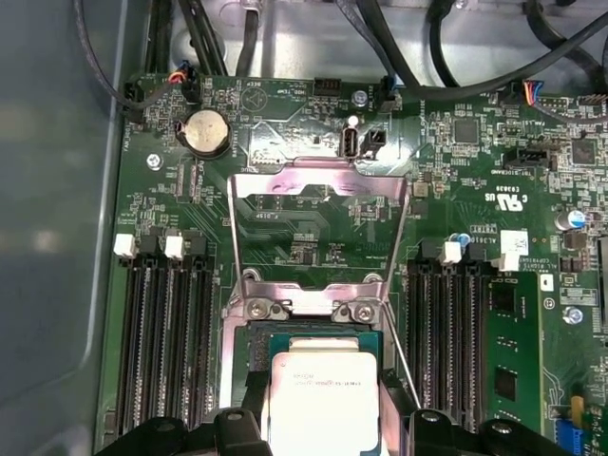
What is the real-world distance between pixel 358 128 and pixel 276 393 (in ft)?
0.401

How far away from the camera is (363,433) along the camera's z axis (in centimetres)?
14.7

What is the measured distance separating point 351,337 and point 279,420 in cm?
4.3

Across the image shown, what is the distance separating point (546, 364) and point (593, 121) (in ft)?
0.370

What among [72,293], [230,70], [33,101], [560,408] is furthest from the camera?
[230,70]

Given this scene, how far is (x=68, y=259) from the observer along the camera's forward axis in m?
0.142

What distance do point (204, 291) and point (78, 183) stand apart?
0.217 ft

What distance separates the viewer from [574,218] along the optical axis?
16.8cm

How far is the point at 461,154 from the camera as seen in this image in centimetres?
17.9

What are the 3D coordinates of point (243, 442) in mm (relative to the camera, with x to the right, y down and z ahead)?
(-14, 51, 90)

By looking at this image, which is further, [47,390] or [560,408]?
[560,408]

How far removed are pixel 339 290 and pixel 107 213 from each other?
10.8 cm

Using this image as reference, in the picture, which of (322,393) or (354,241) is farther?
(354,241)

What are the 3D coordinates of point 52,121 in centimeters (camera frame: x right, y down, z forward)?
(-8.6, -3.8, 12.8)

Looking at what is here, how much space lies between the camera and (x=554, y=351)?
169 mm

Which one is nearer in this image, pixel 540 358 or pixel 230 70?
pixel 540 358

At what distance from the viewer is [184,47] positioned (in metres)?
0.197

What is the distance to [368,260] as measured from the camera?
17.2 centimetres

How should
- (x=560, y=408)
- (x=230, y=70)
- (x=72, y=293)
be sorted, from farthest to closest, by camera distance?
(x=230, y=70), (x=560, y=408), (x=72, y=293)

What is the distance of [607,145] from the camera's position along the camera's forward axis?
0.182 metres

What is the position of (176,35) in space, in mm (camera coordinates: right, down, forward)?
(-67, -104, 198)

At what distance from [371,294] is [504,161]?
91 mm

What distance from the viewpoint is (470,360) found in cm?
16.3
